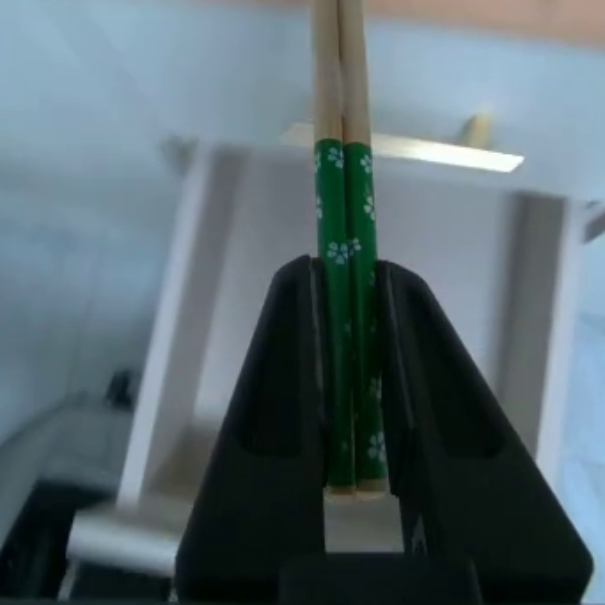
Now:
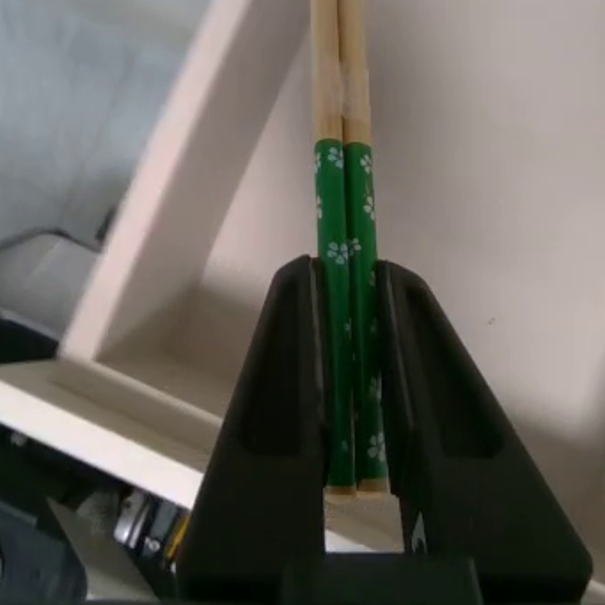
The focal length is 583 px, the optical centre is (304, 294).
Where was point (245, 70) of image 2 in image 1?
[194, 295]
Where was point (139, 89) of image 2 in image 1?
[114, 263]
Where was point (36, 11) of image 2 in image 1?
[22, 220]
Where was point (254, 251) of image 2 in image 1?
[225, 396]
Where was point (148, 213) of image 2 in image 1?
[152, 405]
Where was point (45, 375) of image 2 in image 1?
[109, 518]
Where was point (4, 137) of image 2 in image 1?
[13, 323]
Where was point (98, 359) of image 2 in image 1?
[139, 500]
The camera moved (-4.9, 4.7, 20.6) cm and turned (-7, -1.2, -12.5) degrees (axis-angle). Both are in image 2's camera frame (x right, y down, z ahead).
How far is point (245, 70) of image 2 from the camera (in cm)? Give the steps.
In image 1: (194, 295)
Lens distortion: small
Without the rotation = (194, 295) rotated by (7, 1.2, 12.5) degrees = (216, 201)
Parallax in y = 201 - 70 = 131 px
Pixels from centre = 201 - 294 = -93 px
Depth = (focal length * move down - pixels from centre * move ahead) / parallax = (583 * 4.7 - (-93) * 20.6) / 131 = (2740.1 - (-1915.8)) / 131 = 4655.9 / 131 = 35.5 cm
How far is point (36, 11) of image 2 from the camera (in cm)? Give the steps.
In image 1: (22, 220)
Lens distortion: small
Without the rotation = (22, 220) rotated by (7, 1.2, 12.5) degrees = (60, 88)
Parallax in y = 88 - 11 = 77 px
Pixels from centre = 88 - 294 = -206 px
Depth = (focal length * move down - pixels from centre * move ahead) / parallax = (583 * 4.7 - (-206) * 20.6) / 77 = (2740.1 - (-4243.6)) / 77 = 6983.7 / 77 = 90.7 cm
